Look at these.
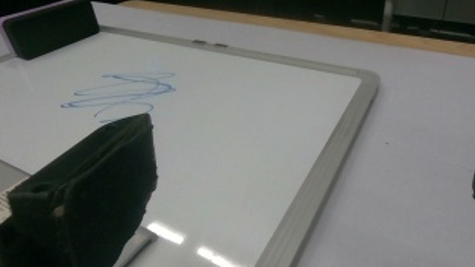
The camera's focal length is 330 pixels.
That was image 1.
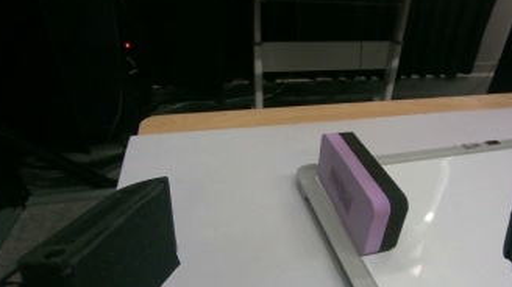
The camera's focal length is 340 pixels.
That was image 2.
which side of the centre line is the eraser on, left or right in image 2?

right

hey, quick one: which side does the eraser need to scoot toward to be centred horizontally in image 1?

right

